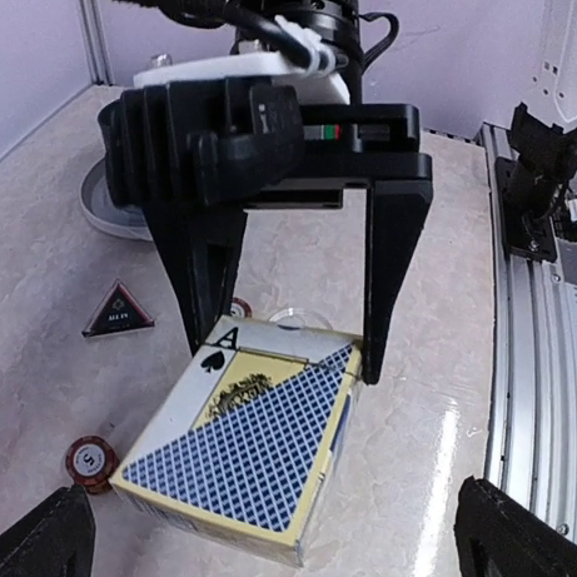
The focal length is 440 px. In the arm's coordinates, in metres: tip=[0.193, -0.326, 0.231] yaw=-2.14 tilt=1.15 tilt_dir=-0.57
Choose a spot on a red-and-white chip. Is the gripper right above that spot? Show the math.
Red-and-white chip: pixel (91, 459)
Where the gripper would land: (273, 528)
Error right in the picture ≈ -0.137 m
Error up in the picture ≈ 0.076 m
Picture right, in the arm's axes = (cos(yaw), sin(yaw)) = (cos(-2.14), sin(-2.14)) = (-0.539, -0.842)
Picture up, in the arm's axes = (-sin(yaw), cos(yaw)) = (0.842, -0.539)
Move = error right · picture right + error up · picture up = -0.137 · (-0.539, -0.842) + 0.076 · (0.842, -0.539) = (0.138, 0.074) m
New position = tip + move = (0.193, -0.326) + (0.138, 0.074) = (0.331, -0.252) m
Distance to move = √(0.138² + 0.074²) = 0.157 m
Lined up (within 0.02 m)? 0.157 ≥ 0.02, so no
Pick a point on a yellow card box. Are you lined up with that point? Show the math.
Yellow card box: pixel (233, 459)
Where the gripper would land: (273, 528)
Error right in the picture ≈ -0.012 m
Error up in the picture ≈ 0.022 m
Picture right, in the arm's axes = (cos(yaw), sin(yaw)) = (cos(-2.14), sin(-2.14)) = (-0.539, -0.842)
Picture up, in the arm's axes = (-sin(yaw), cos(yaw)) = (0.842, -0.539)
Move = error right · picture right + error up · picture up = -0.012 · (-0.539, -0.842) + 0.022 · (0.842, -0.539) = (0.025, -0.002) m
New position = tip + move = (0.193, -0.326) + (0.025, -0.002) = (0.218, -0.328) m
Distance to move = √(0.025² + (-0.002)²) = 0.025 m
Lined up (within 0.02 m)? 0.025 ≥ 0.02, so no
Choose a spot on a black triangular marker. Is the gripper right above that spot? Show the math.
Black triangular marker: pixel (119, 313)
Where the gripper would land: (273, 528)
Error right in the picture ≈ -0.141 m
Error up in the picture ≈ 0.223 m
Picture right, in the arm's axes = (cos(yaw), sin(yaw)) = (cos(-2.14), sin(-2.14)) = (-0.539, -0.842)
Picture up, in the arm's axes = (-sin(yaw), cos(yaw)) = (0.842, -0.539)
Move = error right · picture right + error up · picture up = -0.141 · (-0.539, -0.842) + 0.223 · (0.842, -0.539) = (0.264, -0.001) m
New position = tip + move = (0.193, -0.326) + (0.264, -0.001) = (0.457, -0.327) m
Distance to move = √(0.264² + (-0.001)²) = 0.264 m
Lined up (within 0.02 m)? 0.264 ≥ 0.02, so no
